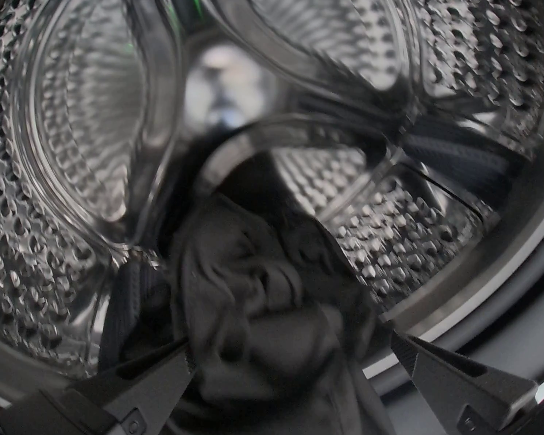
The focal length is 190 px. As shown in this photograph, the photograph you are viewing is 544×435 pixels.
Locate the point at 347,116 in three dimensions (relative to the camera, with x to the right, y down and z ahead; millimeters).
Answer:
(89, -127, 208)

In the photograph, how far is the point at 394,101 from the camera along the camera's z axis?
0.698ft

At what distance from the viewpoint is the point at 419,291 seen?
18.3 centimetres

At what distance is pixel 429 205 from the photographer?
0.664ft

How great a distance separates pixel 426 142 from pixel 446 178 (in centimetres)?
5.3

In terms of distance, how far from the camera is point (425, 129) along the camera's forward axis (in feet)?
0.606

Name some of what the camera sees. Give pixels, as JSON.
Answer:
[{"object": "garment", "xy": [275, 340]}, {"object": "perforated steel drum", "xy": [79, 144]}]

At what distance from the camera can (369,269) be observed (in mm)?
244

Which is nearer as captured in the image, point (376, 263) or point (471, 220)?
point (471, 220)

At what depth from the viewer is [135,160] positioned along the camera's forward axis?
6.60 inches

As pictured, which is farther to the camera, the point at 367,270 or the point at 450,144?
the point at 367,270

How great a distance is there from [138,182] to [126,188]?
0.060 feet

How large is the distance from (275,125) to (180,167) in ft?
0.337

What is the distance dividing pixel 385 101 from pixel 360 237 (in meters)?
0.203

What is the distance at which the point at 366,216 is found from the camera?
28.0cm

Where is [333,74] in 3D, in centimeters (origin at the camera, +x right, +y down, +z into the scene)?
(6.0, -15.5, 17.2)

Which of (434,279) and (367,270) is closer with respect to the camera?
(434,279)

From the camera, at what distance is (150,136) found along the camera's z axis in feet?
0.518
